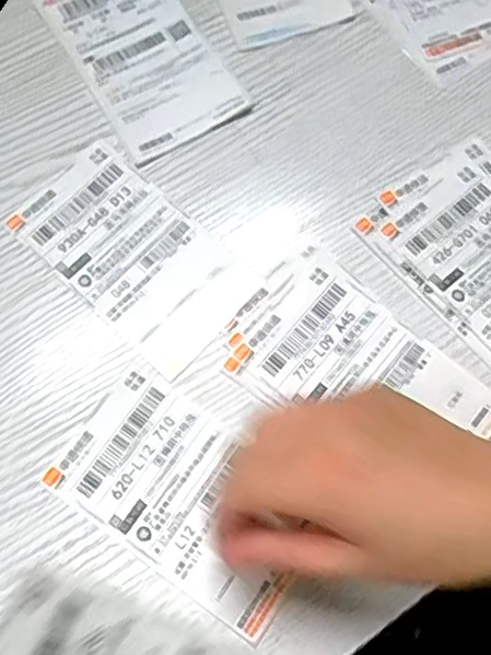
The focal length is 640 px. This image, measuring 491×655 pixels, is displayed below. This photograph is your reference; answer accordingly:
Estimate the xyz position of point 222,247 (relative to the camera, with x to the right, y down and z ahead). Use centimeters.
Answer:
(-1.3, -4.4, 35.6)

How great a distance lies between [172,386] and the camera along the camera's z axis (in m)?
0.332

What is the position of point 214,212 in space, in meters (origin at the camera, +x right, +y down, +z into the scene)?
(-0.017, -0.065, 0.363)

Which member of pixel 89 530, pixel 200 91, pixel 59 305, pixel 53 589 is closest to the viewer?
pixel 53 589

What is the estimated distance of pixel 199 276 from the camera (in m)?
0.351

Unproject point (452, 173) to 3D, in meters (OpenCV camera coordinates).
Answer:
(0.120, -0.090, 0.376)

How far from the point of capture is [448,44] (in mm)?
399

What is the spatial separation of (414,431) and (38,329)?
20.0 cm

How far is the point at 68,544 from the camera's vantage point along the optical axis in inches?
12.09

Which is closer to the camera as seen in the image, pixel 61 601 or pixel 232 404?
pixel 61 601

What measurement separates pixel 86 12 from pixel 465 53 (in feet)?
0.765

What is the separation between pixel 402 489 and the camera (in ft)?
0.748

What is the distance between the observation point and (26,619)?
0.706 feet

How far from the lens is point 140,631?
23.4cm

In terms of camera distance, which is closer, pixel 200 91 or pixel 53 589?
pixel 53 589

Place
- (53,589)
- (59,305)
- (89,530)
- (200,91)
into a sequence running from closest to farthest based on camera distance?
(53,589)
(89,530)
(59,305)
(200,91)

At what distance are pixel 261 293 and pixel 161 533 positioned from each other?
0.134 metres

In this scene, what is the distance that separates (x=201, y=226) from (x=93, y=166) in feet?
0.237

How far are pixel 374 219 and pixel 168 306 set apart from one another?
0.126m

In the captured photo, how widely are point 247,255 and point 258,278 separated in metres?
0.015

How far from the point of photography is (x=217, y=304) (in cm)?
34.6

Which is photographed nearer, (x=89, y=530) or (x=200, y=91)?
(x=89, y=530)

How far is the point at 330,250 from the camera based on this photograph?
1.174 feet
